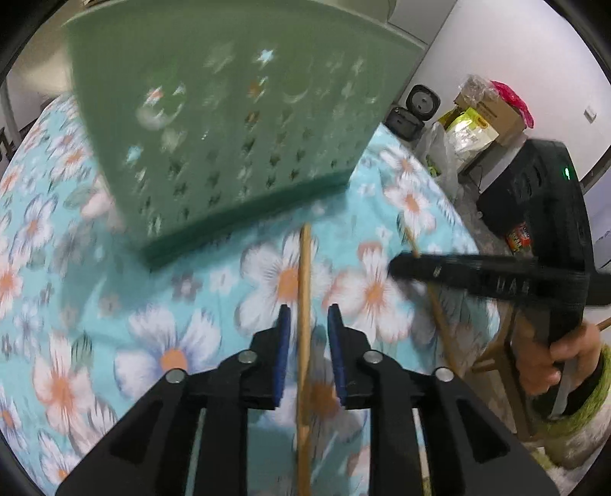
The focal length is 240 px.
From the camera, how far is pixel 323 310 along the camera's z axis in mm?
141

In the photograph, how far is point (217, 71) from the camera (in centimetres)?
5.9

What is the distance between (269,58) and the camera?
65 mm

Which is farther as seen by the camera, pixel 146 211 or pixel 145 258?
pixel 145 258

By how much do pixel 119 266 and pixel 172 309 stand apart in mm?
49

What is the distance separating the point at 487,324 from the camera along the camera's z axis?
0.190 meters

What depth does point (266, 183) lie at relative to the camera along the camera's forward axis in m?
0.138

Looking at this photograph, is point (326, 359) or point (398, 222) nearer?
point (326, 359)

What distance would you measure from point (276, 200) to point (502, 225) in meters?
1.676

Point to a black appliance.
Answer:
(531, 191)

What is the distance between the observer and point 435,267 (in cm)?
13.9

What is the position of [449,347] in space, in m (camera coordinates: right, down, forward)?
(0.120, 0.075, 0.158)

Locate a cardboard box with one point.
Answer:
(493, 111)

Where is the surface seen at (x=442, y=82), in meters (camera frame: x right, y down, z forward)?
(1.175, -1.498, 1.333)

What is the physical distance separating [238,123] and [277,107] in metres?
0.020

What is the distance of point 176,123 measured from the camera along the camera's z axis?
0.224 ft

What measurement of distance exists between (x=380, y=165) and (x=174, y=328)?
0.236 metres

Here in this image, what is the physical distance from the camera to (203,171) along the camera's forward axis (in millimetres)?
99

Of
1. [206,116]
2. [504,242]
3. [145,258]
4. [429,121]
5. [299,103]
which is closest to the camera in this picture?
[206,116]
